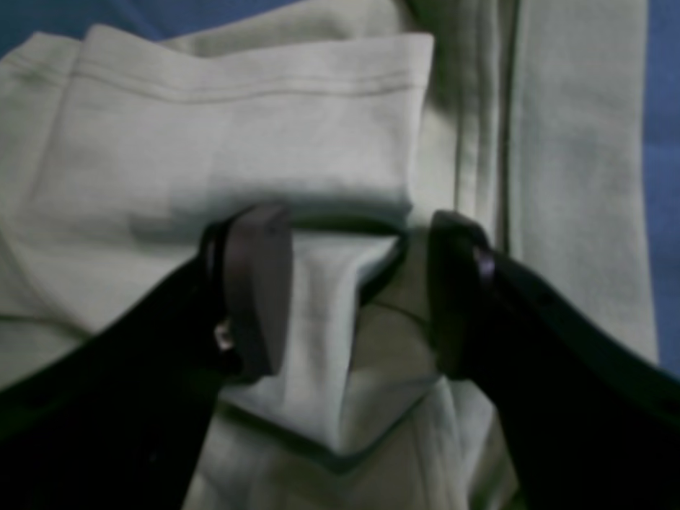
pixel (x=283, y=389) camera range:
11 centimetres.
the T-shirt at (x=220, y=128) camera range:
14 centimetres.
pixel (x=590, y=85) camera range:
12 centimetres.
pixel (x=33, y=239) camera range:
14 centimetres.
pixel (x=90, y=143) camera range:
15 centimetres.
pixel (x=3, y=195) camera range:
15 centimetres.
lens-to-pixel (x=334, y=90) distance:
13 centimetres.
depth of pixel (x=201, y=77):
15 centimetres.
